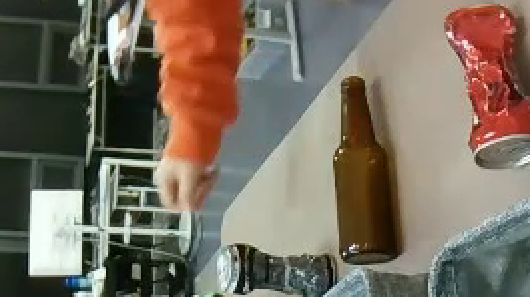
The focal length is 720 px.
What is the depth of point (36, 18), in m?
6.10
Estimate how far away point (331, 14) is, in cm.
279.0
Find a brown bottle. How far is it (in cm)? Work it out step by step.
Position in the image: (361, 172)
Endpoints: (335, 172), (387, 168)
Apparent size = sqrt((387 - 335)^2 + (172 - 168)^2) = 52 px
Actual size: about 5.1 cm
Distance = focal length * actual size / apparent size = 720 * 5.1 / 52 = 70.6 cm
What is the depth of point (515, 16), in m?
0.51
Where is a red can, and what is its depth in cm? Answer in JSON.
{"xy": [507, 134], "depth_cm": 46.1}
